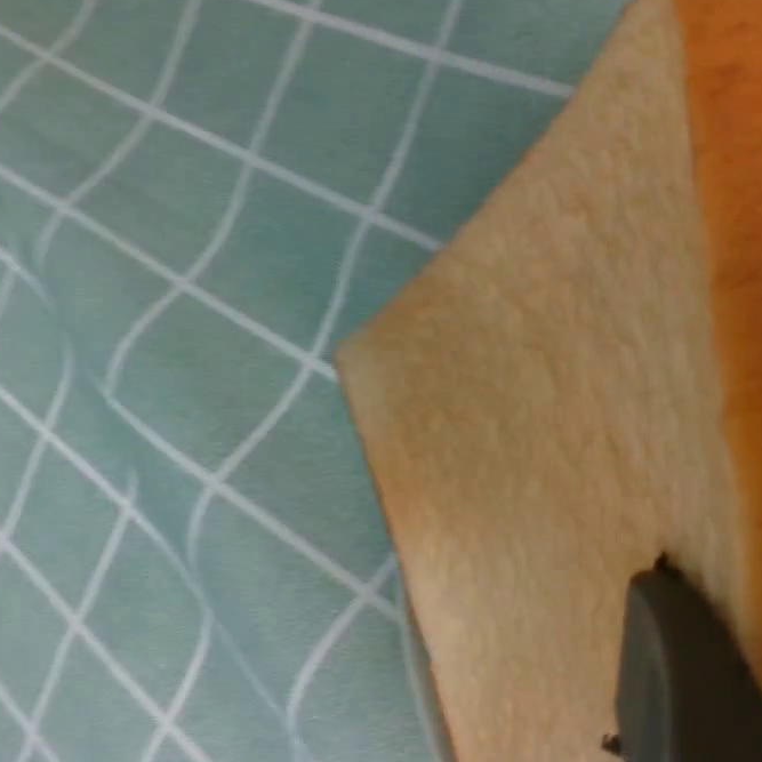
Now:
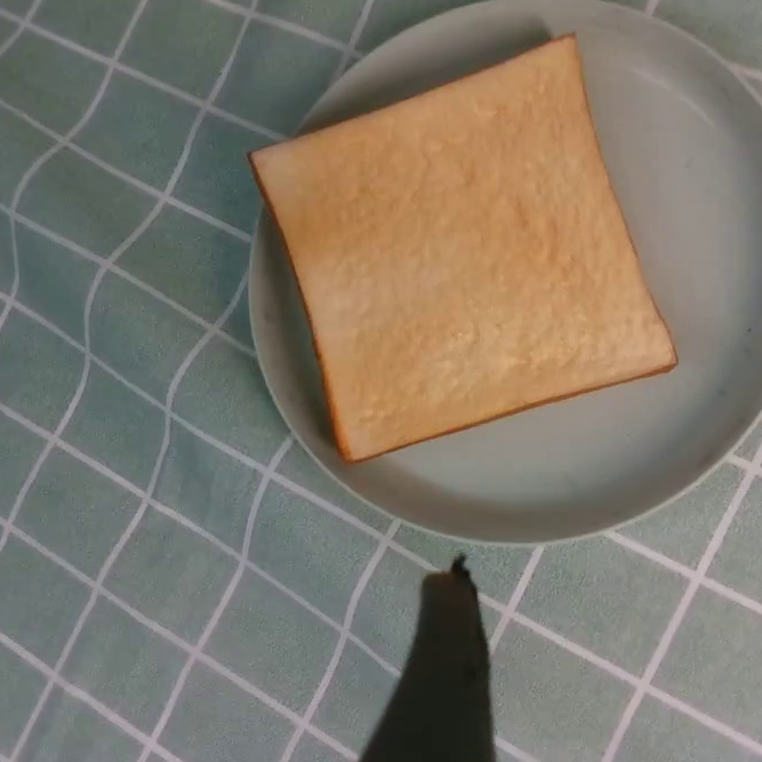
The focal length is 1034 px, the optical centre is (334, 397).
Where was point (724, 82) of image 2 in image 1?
out of view
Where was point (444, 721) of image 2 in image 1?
on the gripper
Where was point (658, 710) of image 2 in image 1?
out of view
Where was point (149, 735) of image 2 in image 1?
out of view
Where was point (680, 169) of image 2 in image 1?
out of view
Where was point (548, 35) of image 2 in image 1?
out of view
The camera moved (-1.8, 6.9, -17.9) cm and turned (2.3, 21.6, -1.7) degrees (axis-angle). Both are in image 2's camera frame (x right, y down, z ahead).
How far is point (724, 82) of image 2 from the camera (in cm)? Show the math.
In image 1: out of view, so can't triangulate
Depth by eye ≈ 33.3 cm
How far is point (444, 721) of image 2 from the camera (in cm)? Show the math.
In image 1: it moves with the camera, so can't triangulate
Depth by eye ≈ 8.7 cm
